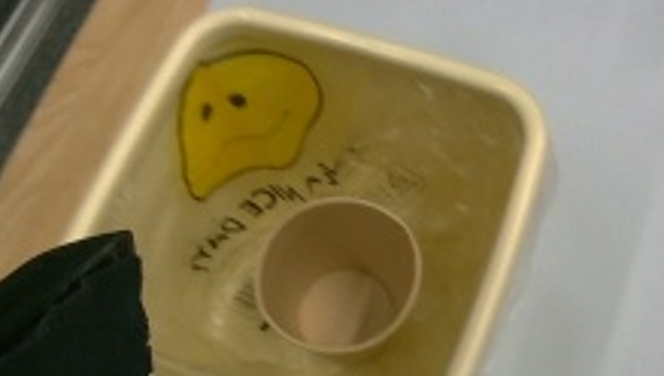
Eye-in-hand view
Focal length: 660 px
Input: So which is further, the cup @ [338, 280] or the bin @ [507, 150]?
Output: The cup is the farther one.
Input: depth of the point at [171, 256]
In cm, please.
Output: It's roughly 31.9 cm from the lens.
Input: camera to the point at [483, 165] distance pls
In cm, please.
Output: Roughly 29.0 cm from the viewpoint.
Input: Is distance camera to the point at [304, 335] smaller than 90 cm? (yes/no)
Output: Yes
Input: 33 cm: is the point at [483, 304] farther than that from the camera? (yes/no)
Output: No
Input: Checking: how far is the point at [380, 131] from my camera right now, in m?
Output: About 0.320 m from the camera.
